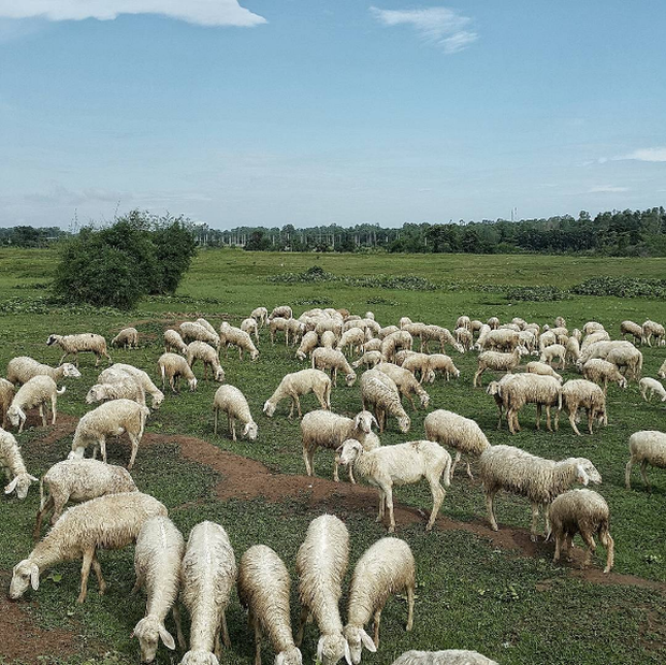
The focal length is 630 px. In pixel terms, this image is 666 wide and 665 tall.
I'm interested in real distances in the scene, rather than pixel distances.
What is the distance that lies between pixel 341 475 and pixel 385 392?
11.7ft

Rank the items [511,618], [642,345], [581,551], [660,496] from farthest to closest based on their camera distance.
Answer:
[642,345] > [660,496] > [581,551] > [511,618]

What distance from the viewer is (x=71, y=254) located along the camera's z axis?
3991 cm

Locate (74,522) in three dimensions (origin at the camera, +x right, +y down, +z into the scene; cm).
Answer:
(-352, 259, 859)

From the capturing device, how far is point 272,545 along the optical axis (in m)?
9.70

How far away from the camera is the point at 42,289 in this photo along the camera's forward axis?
50125 millimetres

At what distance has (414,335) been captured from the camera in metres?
27.6

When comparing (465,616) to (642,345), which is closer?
(465,616)

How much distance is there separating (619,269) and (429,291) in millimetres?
23936

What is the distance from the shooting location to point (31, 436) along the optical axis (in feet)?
47.5

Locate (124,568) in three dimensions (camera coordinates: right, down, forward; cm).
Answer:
(-302, 342, 912)

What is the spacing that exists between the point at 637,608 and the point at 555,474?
241 centimetres

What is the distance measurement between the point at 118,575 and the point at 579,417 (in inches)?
522

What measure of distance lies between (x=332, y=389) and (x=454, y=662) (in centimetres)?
1499

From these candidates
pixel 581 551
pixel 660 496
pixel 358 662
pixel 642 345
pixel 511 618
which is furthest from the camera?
pixel 642 345

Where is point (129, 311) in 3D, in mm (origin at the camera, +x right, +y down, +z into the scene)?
(-12488, -1318, 38656)

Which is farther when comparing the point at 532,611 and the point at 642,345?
the point at 642,345

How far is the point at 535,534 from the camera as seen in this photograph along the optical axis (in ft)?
33.4

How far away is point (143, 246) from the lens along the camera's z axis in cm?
4150

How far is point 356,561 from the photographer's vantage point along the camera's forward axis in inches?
372

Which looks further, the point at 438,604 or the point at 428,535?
the point at 428,535

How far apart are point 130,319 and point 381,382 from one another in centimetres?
2165

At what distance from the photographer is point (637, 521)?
36.0 feet
